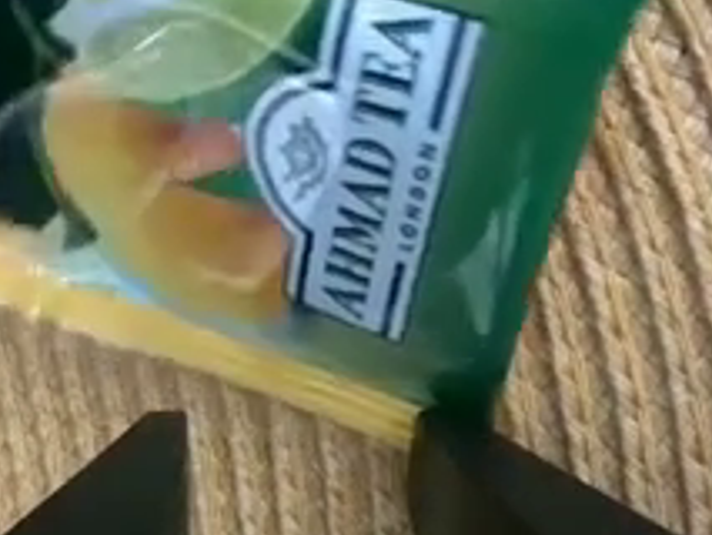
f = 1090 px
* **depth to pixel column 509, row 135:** 4 in
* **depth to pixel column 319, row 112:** 4 in
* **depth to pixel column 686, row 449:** 4 in
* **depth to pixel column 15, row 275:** 4 in
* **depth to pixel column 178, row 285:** 4 in
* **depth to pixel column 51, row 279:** 4 in
